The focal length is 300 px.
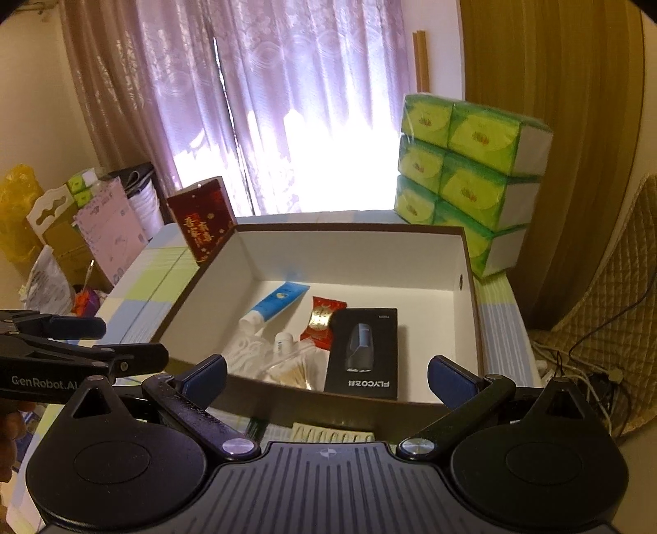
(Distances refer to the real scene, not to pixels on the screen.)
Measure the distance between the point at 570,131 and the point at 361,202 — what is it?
114.7cm

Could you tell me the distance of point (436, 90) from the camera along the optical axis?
0.66 m

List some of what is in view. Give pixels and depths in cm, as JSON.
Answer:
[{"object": "dark red gift box", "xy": [201, 217], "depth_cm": 51.5}, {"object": "black FLYCO box", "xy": [366, 353], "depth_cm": 34.0}, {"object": "blue tube", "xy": [274, 304], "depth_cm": 43.5}, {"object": "red candy", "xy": [325, 323], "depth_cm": 40.4}, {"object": "small blister strip", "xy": [333, 433], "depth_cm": 28.3}]

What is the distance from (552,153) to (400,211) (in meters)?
0.38

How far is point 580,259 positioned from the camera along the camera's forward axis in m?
0.65

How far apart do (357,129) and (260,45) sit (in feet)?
2.00

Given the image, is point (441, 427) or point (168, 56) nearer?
point (441, 427)

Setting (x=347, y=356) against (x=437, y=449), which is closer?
(x=437, y=449)

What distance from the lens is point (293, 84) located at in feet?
3.84

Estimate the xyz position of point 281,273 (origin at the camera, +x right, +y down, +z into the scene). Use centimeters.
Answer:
(-7.6, -1.9, 50.6)

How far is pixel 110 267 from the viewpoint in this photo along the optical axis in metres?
1.08

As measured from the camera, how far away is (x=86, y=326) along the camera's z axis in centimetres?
19.3

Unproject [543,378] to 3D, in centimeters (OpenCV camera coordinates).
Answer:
(51.6, 22.6, 57.7)

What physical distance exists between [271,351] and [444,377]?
0.31 meters

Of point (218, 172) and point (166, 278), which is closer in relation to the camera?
point (166, 278)

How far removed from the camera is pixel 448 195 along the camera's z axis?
45.8 centimetres

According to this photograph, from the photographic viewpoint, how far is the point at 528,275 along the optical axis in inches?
28.18

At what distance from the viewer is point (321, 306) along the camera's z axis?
0.42 metres
